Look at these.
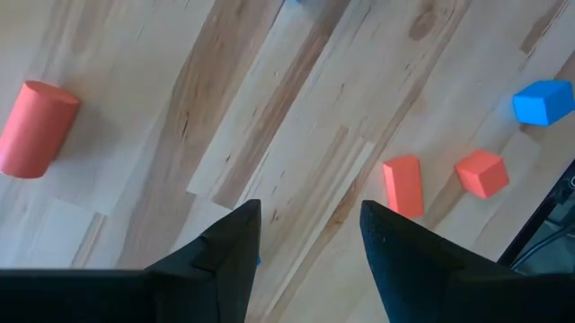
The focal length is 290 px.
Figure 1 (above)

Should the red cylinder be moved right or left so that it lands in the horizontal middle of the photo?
Right
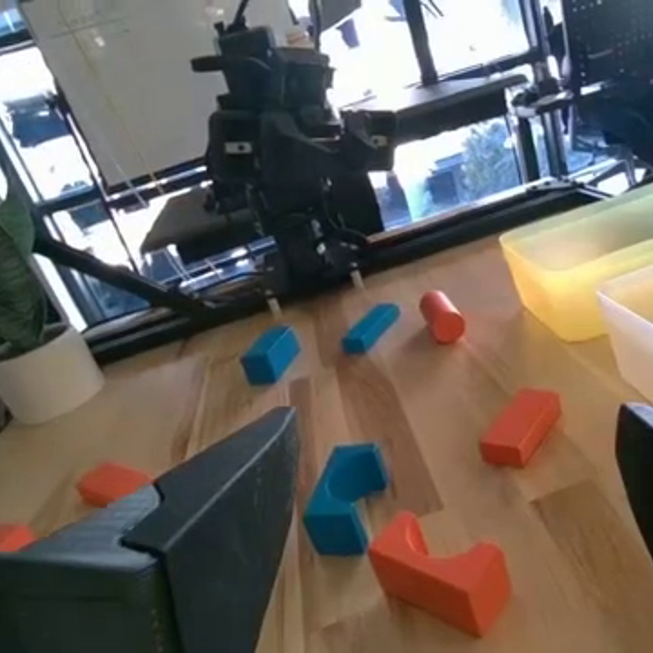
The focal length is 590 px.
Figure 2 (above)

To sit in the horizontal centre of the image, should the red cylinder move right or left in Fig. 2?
Left
